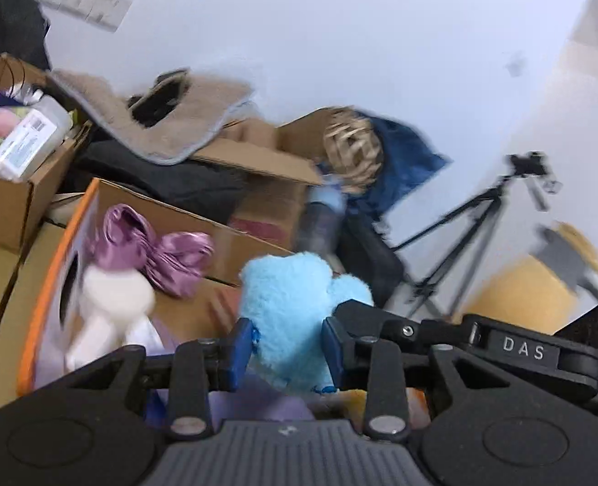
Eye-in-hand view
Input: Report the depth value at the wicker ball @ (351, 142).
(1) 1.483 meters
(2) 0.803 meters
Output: 2
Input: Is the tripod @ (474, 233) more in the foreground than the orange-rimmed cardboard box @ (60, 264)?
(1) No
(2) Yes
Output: 1
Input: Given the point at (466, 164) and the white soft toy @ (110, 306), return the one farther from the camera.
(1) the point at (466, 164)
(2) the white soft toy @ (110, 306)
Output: 1
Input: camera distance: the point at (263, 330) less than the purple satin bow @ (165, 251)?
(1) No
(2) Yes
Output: 2
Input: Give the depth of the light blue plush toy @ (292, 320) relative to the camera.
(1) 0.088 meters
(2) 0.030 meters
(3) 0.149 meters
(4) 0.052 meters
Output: 3
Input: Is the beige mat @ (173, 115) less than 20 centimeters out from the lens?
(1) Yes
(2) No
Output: 2
